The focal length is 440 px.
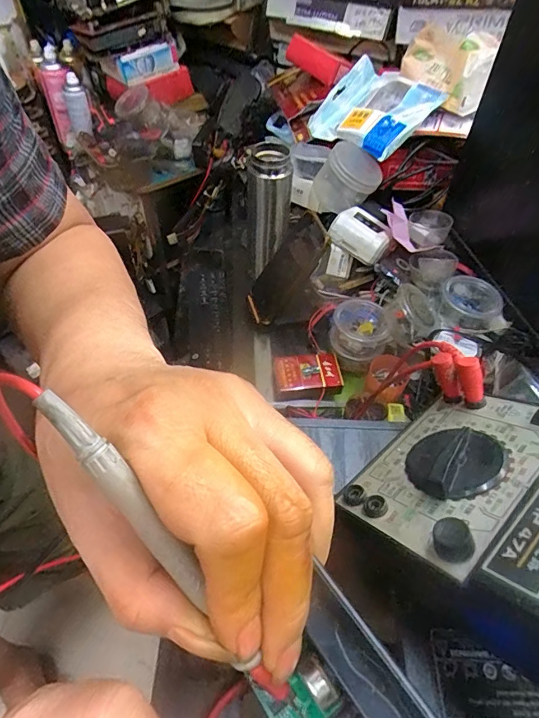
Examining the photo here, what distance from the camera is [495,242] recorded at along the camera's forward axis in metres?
0.690

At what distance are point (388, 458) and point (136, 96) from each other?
96.3cm

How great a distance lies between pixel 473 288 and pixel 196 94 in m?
0.806

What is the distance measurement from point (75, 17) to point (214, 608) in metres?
1.099

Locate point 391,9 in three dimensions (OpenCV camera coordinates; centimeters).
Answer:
(20.1, -57.5, 73.2)

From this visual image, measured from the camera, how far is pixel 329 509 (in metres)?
0.165

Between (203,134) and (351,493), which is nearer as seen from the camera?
(351,493)

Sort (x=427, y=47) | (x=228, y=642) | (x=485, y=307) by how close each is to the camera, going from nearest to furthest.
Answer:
(x=228, y=642) → (x=485, y=307) → (x=427, y=47)

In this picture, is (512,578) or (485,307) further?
(485,307)

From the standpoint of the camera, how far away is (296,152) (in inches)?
27.89

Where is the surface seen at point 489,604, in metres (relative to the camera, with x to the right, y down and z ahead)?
(0.075, 0.083, 0.150)

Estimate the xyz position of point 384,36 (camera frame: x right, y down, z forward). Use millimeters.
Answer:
(204, -572, 789)

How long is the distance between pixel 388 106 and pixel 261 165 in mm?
275

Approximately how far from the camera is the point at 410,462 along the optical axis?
0.222 meters

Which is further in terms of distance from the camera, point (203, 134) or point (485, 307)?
point (203, 134)

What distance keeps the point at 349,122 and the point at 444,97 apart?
0.138 m

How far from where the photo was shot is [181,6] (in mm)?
962

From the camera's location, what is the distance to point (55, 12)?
1.018 m

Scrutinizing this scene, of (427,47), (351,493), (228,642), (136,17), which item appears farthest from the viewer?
(136,17)

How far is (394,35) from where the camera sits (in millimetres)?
748

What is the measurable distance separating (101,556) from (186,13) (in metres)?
1.160

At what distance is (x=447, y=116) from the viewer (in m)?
0.637

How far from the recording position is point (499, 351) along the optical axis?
0.587 m
